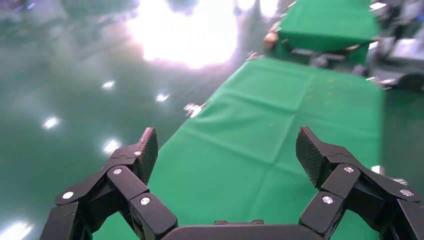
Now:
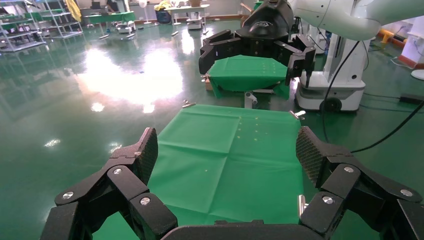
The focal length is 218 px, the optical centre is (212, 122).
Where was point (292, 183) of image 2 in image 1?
[368, 153]
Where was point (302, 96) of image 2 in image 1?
[375, 67]
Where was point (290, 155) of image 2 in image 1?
[367, 124]
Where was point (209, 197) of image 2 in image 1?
[275, 150]
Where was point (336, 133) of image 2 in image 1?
[409, 114]
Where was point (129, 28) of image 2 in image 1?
out of view
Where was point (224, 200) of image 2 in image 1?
[290, 156]
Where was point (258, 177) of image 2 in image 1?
[328, 141]
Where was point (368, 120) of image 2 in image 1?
out of view
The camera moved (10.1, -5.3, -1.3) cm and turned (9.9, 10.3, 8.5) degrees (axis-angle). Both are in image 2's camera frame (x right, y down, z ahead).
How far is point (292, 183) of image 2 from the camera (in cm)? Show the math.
In image 1: (368, 153)
Lens distortion: small
With the camera's turn undone = (368, 153) rotated by (-9.9, -10.3, -8.5) degrees = (324, 168)
Parallax in x = 324 - 292 = 32 px
Pixels from centre = 324 - 212 = 112 px
Depth = (focal length × move right - pixels from centre × move ahead) / parallax = (218 × 10.1 - 112 × (-1.3)) / 32 = (2201.8 - (-145.6)) / 32 = 2347.4 / 32 = 73.4 cm
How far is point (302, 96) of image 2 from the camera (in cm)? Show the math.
In image 1: (375, 67)
Lens distortion: small
With the camera's turn undone = (375, 67) rotated by (-9.9, -10.3, -8.5) degrees = (311, 92)
Parallax in x = 311 - 302 = 9 px, too small to triangulate
Depth by eye ≈ 248.6 cm
